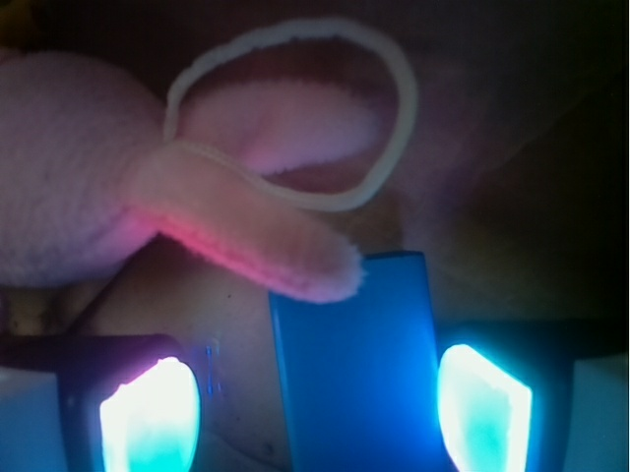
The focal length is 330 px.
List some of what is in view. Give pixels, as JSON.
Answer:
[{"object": "blue block", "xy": [354, 365]}]

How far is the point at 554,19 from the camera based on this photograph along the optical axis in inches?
3.88
